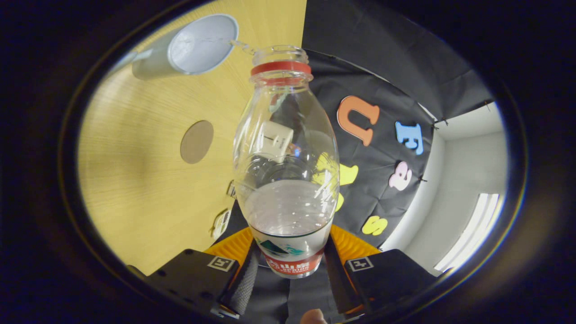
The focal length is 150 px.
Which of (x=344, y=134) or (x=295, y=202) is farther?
(x=344, y=134)

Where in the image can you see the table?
(135, 180)

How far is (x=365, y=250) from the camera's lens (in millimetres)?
81

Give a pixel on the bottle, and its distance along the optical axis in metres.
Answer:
(285, 180), 0.072 metres

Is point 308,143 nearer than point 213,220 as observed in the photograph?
Yes

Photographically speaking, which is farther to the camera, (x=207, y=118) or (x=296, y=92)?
(x=207, y=118)

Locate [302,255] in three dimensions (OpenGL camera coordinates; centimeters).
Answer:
(0.7, -7.4, -9.0)

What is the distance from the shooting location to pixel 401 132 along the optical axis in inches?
37.76

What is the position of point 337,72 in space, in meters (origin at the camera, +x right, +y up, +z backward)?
(0.324, 0.790, -0.822)

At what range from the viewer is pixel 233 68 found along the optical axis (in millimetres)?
265

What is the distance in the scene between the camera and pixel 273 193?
0.244 feet

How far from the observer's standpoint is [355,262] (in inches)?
2.50

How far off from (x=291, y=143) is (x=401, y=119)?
1.350 meters

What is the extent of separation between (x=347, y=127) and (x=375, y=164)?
36.4cm

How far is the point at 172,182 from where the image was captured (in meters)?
0.244

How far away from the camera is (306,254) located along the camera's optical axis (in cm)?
9.0

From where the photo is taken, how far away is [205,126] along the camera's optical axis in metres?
0.295

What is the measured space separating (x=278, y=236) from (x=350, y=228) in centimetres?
111.1

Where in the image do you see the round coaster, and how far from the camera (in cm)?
(196,142), 28.8 cm

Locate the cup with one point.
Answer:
(189, 47)

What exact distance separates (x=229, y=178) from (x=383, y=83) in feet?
4.344
